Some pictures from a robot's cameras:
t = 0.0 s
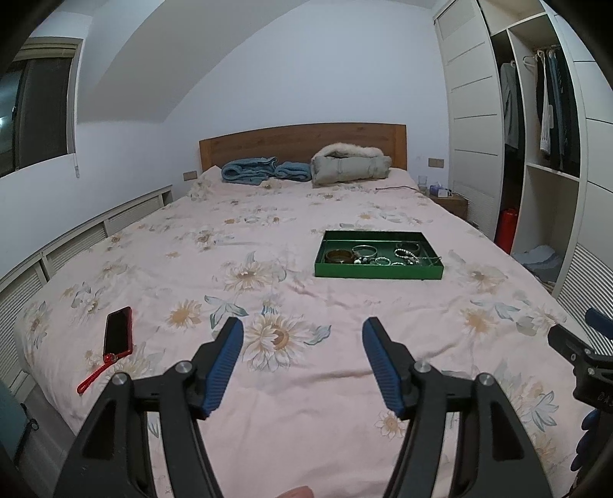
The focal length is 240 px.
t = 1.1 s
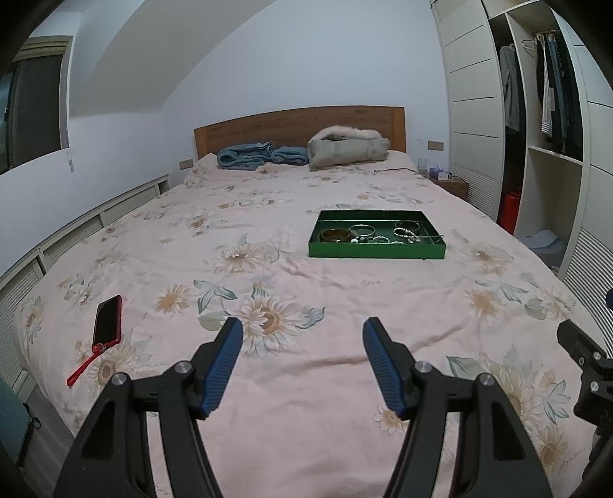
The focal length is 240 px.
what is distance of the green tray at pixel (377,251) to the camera Approximately 1.5 feet
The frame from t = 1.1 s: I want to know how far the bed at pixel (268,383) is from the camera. Approximately 0.8 feet
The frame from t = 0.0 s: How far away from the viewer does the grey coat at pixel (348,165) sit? Approximately 4.8 feet
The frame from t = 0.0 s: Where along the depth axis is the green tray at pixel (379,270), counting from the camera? Approximately 1.6 feet
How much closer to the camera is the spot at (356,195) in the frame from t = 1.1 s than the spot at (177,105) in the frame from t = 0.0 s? 2.8 feet
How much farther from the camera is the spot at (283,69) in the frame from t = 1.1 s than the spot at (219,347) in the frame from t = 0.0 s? 4.7 feet
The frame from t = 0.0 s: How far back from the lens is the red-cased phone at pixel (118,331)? Approximately 1.2 feet
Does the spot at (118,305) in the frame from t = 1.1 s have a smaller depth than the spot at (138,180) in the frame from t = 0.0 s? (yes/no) Yes
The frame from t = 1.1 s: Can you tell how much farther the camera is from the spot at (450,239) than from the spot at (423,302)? Approximately 0.5 feet
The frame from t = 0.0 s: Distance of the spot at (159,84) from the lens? Approximately 4.5 feet
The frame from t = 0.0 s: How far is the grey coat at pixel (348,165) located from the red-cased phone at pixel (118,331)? Approximately 4.9 feet
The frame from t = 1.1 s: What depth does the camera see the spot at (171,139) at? Approximately 6.2 feet
